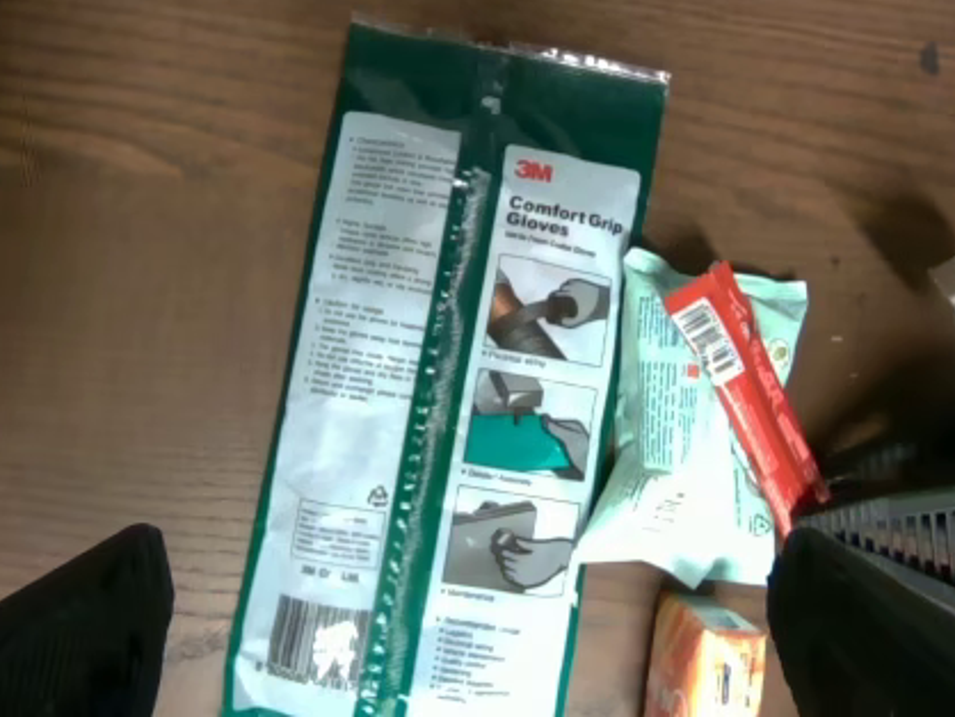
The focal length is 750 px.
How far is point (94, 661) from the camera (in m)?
0.083
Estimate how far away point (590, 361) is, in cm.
30.3
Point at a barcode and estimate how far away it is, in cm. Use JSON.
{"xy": [318, 633], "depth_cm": 27.9}
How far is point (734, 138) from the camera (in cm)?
32.8
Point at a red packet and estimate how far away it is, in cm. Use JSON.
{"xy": [711, 309], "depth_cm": 28.3}
